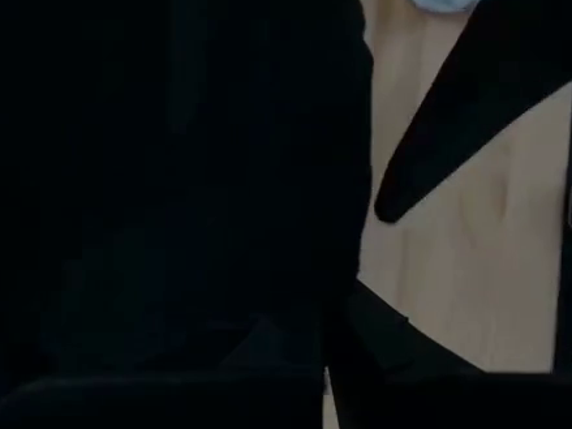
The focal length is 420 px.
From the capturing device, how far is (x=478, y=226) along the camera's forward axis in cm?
36.9

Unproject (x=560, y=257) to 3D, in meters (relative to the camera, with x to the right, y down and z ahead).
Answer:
(0.248, 0.039, 0.373)

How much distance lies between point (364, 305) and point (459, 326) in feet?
1.032

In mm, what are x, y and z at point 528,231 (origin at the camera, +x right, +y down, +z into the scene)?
(218, 15, 373)

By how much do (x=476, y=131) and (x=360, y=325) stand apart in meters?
0.063

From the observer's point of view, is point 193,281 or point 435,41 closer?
point 193,281

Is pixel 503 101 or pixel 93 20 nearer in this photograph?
pixel 503 101

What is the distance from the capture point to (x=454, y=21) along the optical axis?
0.387 meters

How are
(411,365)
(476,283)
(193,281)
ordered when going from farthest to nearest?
1. (476,283)
2. (193,281)
3. (411,365)

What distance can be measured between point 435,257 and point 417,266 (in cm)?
1.8

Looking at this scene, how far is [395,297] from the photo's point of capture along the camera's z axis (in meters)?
0.354

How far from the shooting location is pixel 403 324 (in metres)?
0.074

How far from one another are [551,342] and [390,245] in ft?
0.553

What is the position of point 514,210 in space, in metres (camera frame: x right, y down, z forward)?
(0.205, -0.003, 0.374)

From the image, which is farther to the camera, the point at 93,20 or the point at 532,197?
the point at 532,197

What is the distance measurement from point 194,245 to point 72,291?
0.324ft

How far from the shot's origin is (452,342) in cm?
35.5

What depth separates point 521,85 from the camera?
100mm

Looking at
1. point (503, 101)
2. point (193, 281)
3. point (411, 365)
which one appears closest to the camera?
point (411, 365)

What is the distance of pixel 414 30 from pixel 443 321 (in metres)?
0.261

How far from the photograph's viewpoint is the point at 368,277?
1.162 ft

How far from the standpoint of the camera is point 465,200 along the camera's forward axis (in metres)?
0.371

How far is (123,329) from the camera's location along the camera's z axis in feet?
0.975
